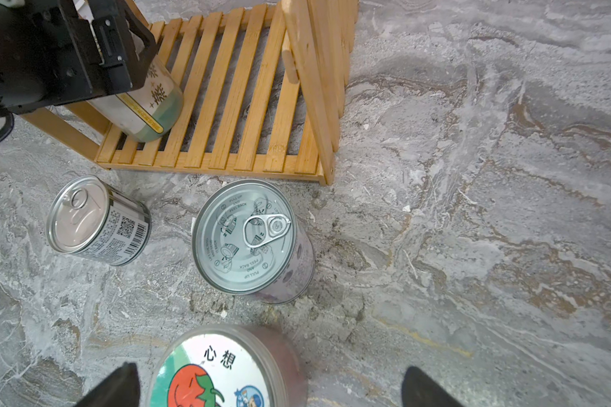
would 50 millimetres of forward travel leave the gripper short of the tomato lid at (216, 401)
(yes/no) no
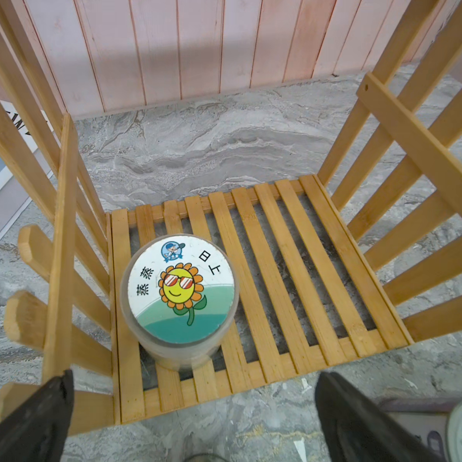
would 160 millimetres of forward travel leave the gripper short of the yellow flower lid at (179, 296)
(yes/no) no
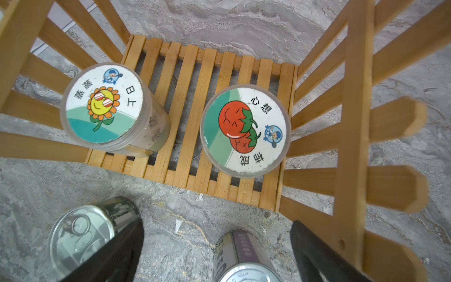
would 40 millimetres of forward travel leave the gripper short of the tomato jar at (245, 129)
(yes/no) yes
